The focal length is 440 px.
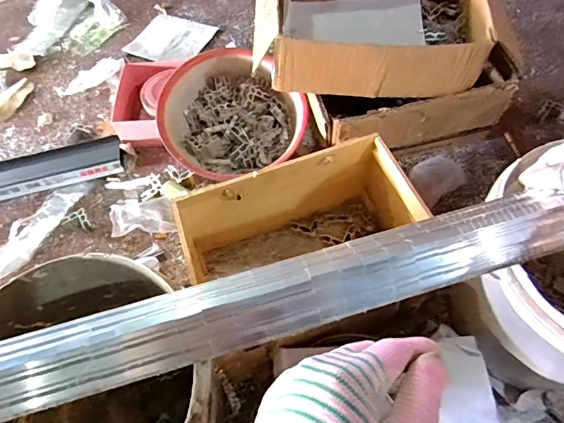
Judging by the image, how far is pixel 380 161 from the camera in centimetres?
76.8

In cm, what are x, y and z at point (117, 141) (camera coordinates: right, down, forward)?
(-39.2, -16.7, 102.8)

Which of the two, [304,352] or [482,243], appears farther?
[304,352]

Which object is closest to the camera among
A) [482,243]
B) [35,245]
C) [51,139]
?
[482,243]

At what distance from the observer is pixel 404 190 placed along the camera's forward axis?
2.402 ft

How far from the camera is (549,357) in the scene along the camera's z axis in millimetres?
607

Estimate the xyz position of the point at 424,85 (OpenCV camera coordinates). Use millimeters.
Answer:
(260, -232, 786)

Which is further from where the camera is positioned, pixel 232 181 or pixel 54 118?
pixel 54 118

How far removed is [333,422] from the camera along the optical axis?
9.27 inches

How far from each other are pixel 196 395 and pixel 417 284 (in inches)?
10.17

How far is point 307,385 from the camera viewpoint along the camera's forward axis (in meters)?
0.253

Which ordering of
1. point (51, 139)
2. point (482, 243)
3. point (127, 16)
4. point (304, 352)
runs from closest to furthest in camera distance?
point (482, 243) → point (304, 352) → point (51, 139) → point (127, 16)

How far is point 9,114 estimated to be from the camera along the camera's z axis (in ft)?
3.724

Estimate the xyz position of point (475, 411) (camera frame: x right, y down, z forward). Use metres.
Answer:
(0.258, 0.262, 0.621)

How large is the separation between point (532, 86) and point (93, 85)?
1.115 m

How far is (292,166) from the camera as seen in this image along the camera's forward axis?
735 mm

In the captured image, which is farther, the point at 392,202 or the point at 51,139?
the point at 51,139

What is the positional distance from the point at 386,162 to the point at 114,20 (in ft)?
3.342

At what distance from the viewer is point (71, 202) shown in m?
0.977

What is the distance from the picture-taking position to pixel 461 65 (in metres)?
0.742

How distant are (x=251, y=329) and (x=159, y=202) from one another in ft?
1.798

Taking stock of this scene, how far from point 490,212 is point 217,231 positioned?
1.672 feet

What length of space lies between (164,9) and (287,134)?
0.748 metres
